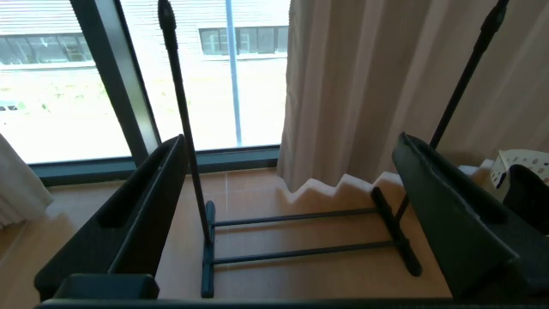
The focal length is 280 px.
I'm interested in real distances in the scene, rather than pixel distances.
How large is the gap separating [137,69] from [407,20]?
0.992 m

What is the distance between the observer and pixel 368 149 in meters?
1.243

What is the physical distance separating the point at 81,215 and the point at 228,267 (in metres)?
0.711

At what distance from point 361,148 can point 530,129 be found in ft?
2.654

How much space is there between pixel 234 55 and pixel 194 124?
1.290 ft

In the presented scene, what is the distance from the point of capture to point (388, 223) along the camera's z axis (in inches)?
47.08

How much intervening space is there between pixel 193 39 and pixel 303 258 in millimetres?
945

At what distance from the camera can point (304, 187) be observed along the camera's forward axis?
4.457 feet

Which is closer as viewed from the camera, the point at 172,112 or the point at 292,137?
the point at 292,137

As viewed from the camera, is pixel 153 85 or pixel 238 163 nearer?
pixel 153 85

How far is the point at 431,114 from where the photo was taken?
1.148 m

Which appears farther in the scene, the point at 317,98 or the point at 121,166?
the point at 121,166

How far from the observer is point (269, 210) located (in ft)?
4.098

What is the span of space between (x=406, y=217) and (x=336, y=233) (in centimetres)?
33.1

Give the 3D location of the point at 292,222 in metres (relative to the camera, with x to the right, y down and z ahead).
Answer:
(0.084, 0.296, 1.207)

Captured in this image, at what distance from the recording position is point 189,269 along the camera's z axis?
3.400ft

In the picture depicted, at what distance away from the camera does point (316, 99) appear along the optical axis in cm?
105.5

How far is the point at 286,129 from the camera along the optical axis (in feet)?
3.697

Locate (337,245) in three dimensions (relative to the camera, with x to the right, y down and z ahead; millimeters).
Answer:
(257, 369, 1123)

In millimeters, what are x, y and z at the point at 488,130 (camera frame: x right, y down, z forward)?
(971, -106, 1262)

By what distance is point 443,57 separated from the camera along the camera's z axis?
101.4 centimetres
